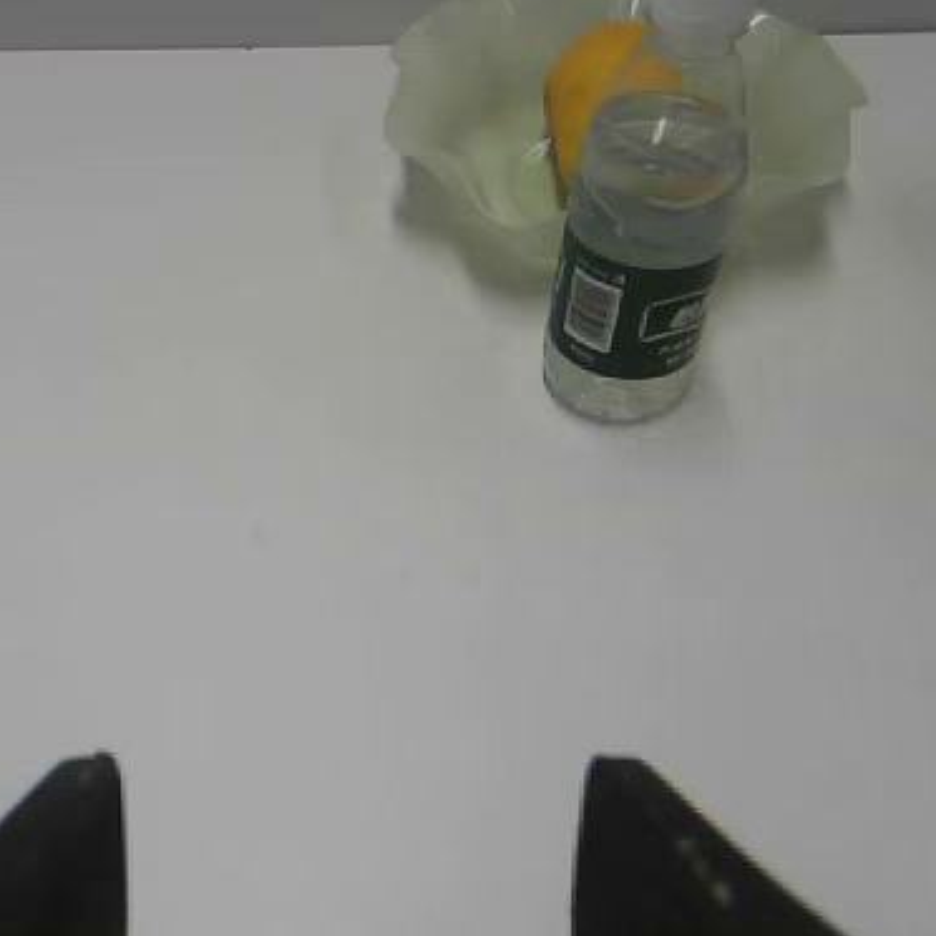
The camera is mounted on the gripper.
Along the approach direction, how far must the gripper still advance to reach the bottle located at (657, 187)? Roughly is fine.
~0.32 m
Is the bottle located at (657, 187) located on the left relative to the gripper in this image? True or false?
False
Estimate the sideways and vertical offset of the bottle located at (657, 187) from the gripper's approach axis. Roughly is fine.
Right: 0.11 m and up: 0.03 m
